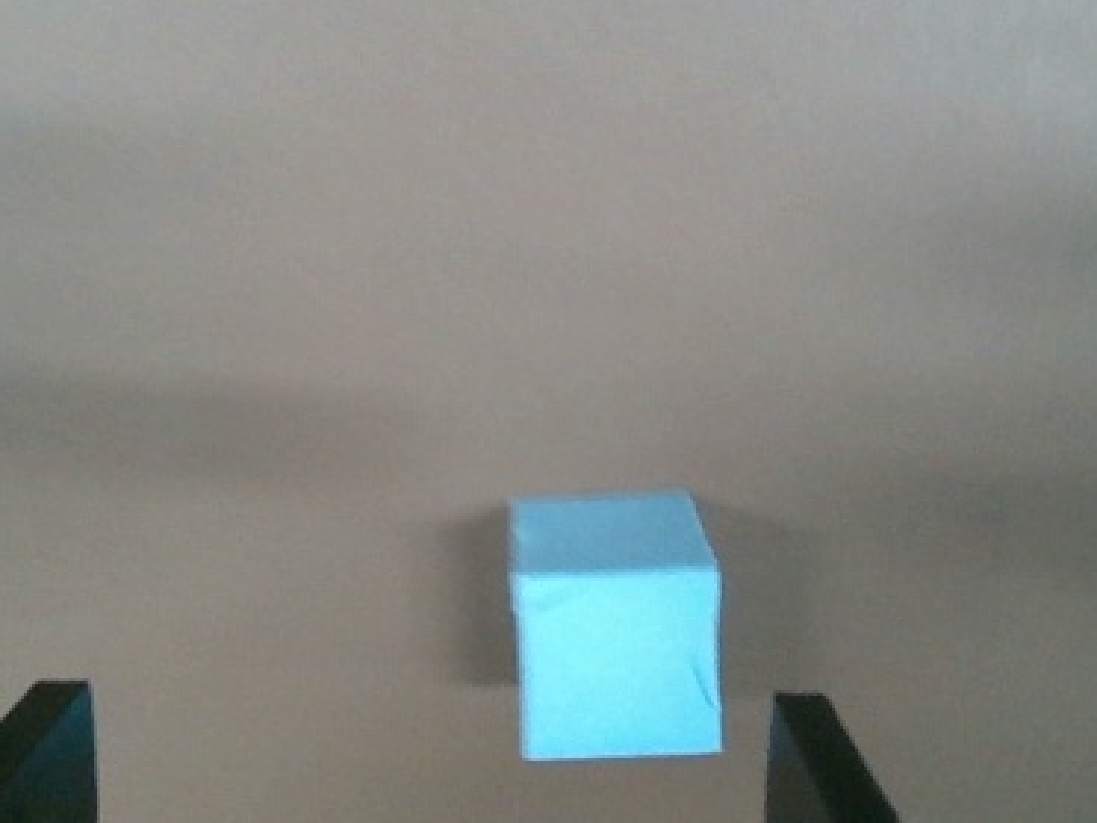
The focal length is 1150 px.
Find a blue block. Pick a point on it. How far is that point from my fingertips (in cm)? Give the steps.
Where the fingertips would meet: pixel (432, 757), depth ≈ 16.4 cm
Blue block: pixel (614, 623), depth ≈ 30.7 cm
Ahead = object depth − fingertip depth = 30.7 − 16.4 = 14.3 cm
Right of the fingertips ≈ 4.0 cm
Down from the fingertips ≈ 1.8 cm
Total distance = √(ahead² + right² + down²) = √(14.3² + 4.0² + 1.8²) = 15.0 cm
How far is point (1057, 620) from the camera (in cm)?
37.5
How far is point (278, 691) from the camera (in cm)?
38.5
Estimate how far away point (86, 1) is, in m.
0.331
